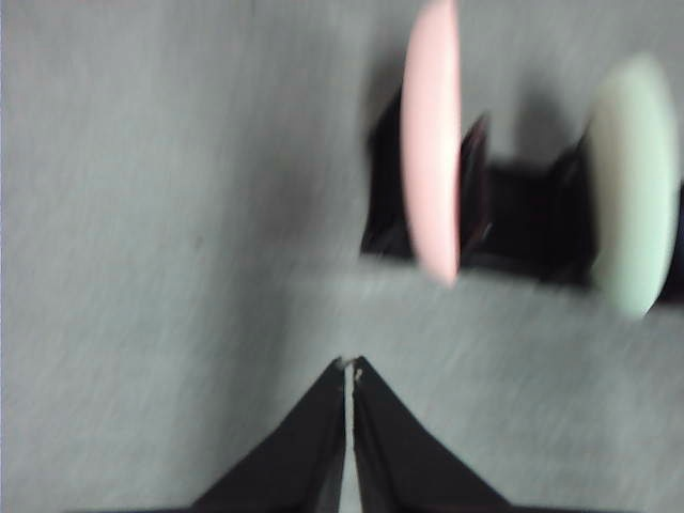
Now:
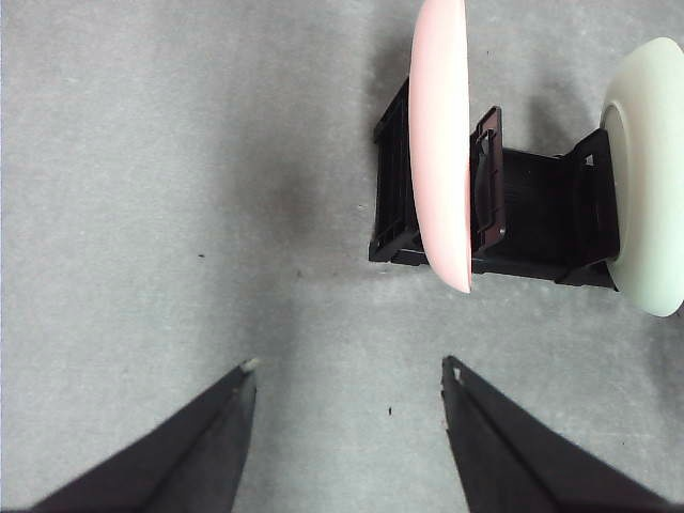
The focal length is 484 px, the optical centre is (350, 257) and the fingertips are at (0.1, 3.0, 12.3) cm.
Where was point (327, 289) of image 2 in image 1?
[320, 277]
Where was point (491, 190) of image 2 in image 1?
[478, 190]
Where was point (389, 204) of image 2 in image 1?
[381, 200]
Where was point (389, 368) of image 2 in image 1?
[377, 355]
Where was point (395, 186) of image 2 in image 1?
[388, 185]
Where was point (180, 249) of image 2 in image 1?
[179, 235]
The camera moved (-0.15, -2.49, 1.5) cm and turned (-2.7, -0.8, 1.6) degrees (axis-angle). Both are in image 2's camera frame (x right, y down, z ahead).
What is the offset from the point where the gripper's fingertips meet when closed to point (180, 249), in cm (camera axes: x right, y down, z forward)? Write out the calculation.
Same point in image 1: (179, 235)
Lens distortion: small
Corrected for the turn = (179, 235) rotated by (2.7, 0.8, -1.6) degrees = (185, 217)
Disparity in y = 217 - 249 = -32 px
Pixels from centre = 217 - 257 = -40 px
Depth = (focal length * move down - pixels from centre * move ahead) / disparity = (484 * (-2.49) - (-40) * 1.5) / (-32) = (-1205.16 - (-60)) / (-32) = -1145.16 / (-32) = 35.8 cm
Right of the camera = (x - centre x) * depth / focal length = (180 - 350) * 35.8 / 484 = -12.6 cm
Down from the camera = (y - centre y) * depth / focal length = (249 - 257) * 35.8 / 484 = -0.6 cm
Offset = (right, down, depth) - fingertips = (-12.6, -0.6, 35.8) - (0.1, 3.0, 12.3) = (-12.7, -3.6, 23.5) cm
If I closed now, would that point be between the fingertips? no
